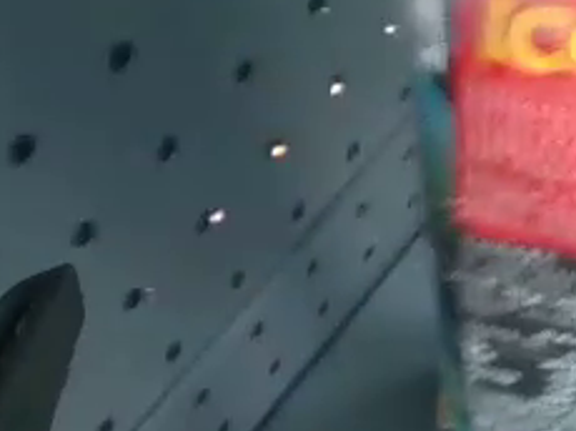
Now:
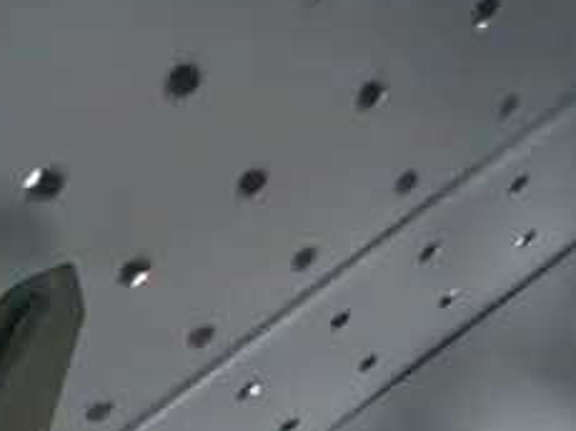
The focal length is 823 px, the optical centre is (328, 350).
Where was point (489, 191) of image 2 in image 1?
[238, 339]
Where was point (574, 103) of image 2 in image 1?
[287, 261]
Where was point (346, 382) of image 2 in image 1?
out of view
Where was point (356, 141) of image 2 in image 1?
[130, 332]
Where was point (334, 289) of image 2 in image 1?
out of view
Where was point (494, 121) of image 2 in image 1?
[230, 290]
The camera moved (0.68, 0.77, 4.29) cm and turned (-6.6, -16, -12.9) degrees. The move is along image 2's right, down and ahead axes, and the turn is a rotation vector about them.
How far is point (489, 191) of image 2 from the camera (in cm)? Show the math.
Same point in image 1: (238, 339)
Lens distortion: small
Corrected for the turn = (238, 339) rotated by (6.6, 16, 12.9) degrees = (484, 249)
Parallax in y = 249 - 191 = 58 px
Pixels from centre = 249 - 350 = -101 px
Depth = (focal length × move down - pixels from centre × move ahead) / parallax = (823 × 0.77 - (-101) × 4.29) / 58 = (633.71 - (-433.29)) / 58 = 1067 / 58 = 18.4 cm
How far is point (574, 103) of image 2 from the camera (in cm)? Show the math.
Same point in image 1: (287, 261)
Lens distortion: small
Corrected for the turn = (287, 261) rotated by (6.6, 16, 12.9) degrees = (553, 179)
Parallax in y = 179 - 103 = 76 px
Pixels from centre = 179 - 350 = -171 px
Depth = (focal length × move down - pixels from centre × move ahead) / parallax = (823 × 0.77 - (-171) × 4.29) / 76 = (633.71 - (-733.59)) / 76 = 1367.3 / 76 = 18.0 cm
